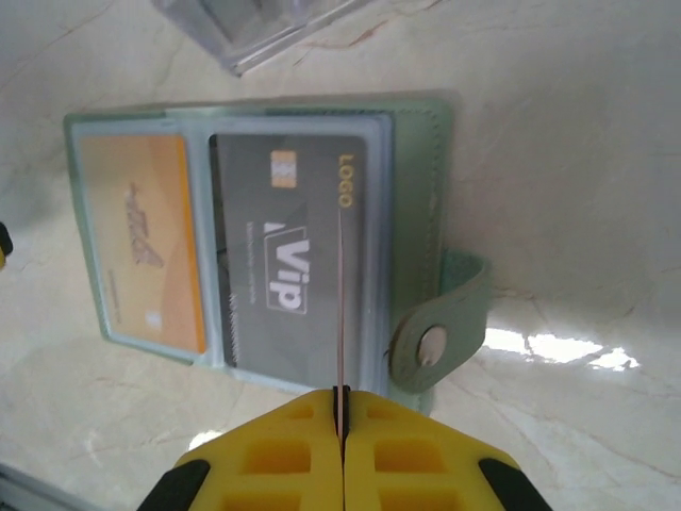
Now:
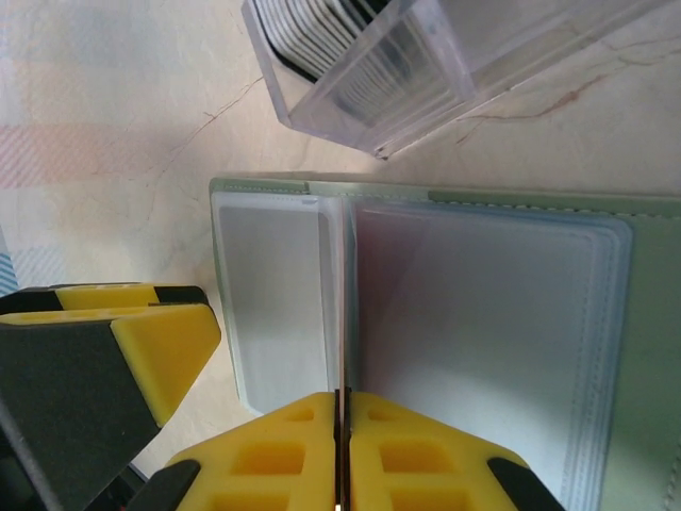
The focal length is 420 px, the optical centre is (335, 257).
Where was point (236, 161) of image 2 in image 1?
[96, 77]
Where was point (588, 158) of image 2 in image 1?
[379, 77]
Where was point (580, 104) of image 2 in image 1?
[373, 39]
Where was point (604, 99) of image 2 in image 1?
[387, 36]
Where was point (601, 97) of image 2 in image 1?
[385, 35]
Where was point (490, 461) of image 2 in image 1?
on the gripper
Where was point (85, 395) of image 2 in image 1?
out of view
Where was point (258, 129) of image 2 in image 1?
[120, 45]
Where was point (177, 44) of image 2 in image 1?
out of view
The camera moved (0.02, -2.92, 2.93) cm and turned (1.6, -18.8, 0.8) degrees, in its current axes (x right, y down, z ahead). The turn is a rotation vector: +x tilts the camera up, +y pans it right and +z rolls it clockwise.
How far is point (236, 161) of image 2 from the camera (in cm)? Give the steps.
Same point in image 1: (96, 77)
Lens distortion: small
With the camera's turn undone = (96, 77) rotated by (-1.6, 18.8, -0.8) degrees = (254, 113)
Disparity in y = 113 − 161 = -48 px
Pixels from centre = 113 − 257 = -144 px
Depth = (focal length × move down − pixels from centre × move ahead) / disparity = (420 × (-2.92) − (-144) × 2.93) / (-48) = (-1226.4 − (-421.92)) / (-48) = -804.48 / (-48) = 16.8 cm
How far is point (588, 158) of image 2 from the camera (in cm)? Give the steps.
Same point in image 1: (379, 77)
Lens distortion: small
With the camera's turn undone = (379, 77) rotated by (-1.6, 18.8, -0.8) degrees = (525, 73)
Disparity in y = 73 − 158 = -85 px
Pixels from centre = 73 − 257 = -184 px
Depth = (focal length × move down − pixels from centre × move ahead) / disparity = (420 × (-2.92) − (-184) × 2.93) / (-85) = (-1226.4 − (-539.12)) / (-85) = -687.28 / (-85) = 8.1 cm
